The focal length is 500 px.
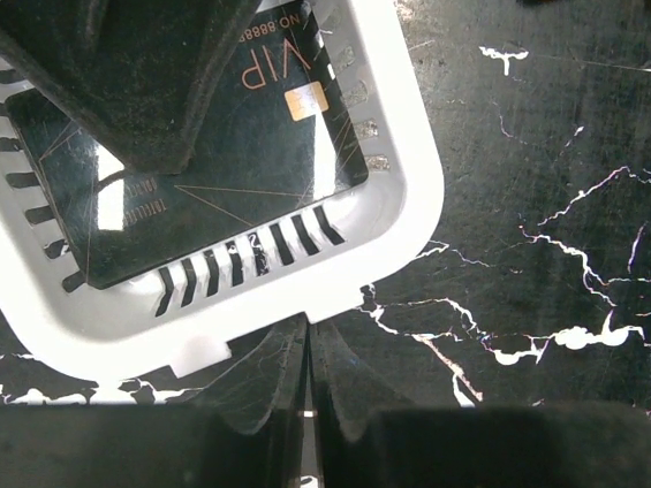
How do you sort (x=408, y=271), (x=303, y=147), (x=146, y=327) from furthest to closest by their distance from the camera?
(x=408, y=271) → (x=303, y=147) → (x=146, y=327)

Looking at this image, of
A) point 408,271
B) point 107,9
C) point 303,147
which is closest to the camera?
point 107,9

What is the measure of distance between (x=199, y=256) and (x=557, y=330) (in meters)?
0.127

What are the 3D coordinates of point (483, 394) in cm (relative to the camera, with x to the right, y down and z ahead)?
(5.7, 5.4, 17.8)

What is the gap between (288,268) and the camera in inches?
5.00

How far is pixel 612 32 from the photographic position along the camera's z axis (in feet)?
0.541

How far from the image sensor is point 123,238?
13.8 centimetres

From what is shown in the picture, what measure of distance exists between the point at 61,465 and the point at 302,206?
0.120 meters

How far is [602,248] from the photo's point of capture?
0.176 meters

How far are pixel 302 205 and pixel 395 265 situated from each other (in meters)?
0.038

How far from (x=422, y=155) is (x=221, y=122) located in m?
0.057

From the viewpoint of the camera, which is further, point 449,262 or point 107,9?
point 449,262

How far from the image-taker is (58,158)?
13.1cm

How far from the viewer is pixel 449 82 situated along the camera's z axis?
0.159m

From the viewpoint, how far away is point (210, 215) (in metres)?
0.142

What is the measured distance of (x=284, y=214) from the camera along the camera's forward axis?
14.6 centimetres

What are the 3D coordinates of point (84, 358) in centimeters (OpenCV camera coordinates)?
(-5.6, 2.7, 11.4)

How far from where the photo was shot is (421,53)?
0.513 ft

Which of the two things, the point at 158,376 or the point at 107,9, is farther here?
the point at 158,376

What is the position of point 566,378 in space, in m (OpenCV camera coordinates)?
(0.088, 0.049, 0.182)

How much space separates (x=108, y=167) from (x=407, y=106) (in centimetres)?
8.0

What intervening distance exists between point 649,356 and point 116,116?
197 millimetres
